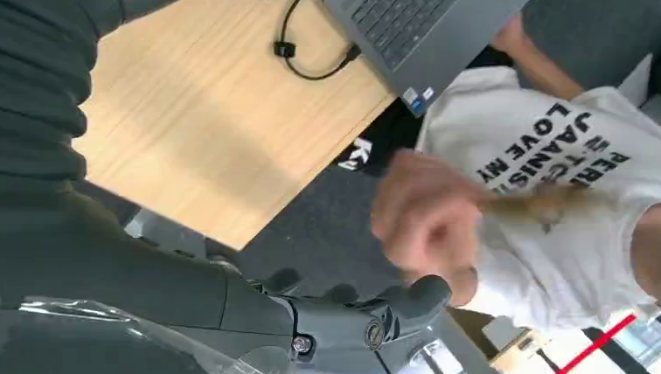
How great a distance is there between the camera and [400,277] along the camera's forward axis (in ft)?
8.497

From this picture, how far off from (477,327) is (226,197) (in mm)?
2163

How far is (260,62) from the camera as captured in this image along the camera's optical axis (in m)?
0.430

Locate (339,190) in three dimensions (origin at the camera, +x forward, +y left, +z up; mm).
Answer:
(1783, -43, -20)

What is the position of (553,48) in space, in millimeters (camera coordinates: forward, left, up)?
(1893, -1120, 698)

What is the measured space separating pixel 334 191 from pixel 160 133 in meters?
1.361

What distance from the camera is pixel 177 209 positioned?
1.608ft

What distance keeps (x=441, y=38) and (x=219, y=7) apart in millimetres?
295

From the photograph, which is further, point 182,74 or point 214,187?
point 214,187

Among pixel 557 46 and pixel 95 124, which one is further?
pixel 557 46

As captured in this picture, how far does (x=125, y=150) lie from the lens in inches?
16.32

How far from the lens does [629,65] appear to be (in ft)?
7.555

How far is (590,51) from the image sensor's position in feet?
6.709

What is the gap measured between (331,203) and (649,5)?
2041 millimetres

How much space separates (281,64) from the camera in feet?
1.454

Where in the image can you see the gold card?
[545, 205]

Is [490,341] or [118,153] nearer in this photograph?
[118,153]

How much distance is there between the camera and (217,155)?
0.473 m
